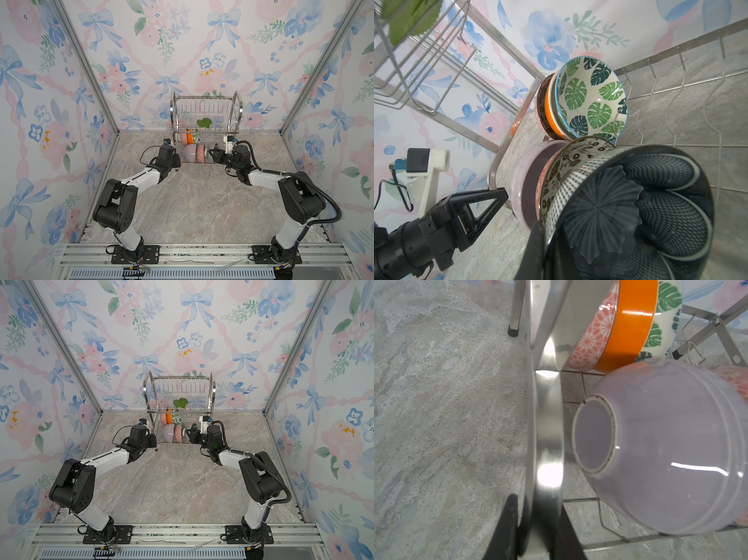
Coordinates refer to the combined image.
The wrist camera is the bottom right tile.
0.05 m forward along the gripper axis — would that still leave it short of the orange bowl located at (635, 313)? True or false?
true
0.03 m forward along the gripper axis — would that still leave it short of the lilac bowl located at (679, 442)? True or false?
false
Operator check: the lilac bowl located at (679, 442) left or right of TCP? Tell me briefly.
Easy: right.
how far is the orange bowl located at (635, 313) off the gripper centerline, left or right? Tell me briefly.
It's 0.076 m to the right.
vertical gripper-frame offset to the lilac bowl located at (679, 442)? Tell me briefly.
It's 0.027 m up.
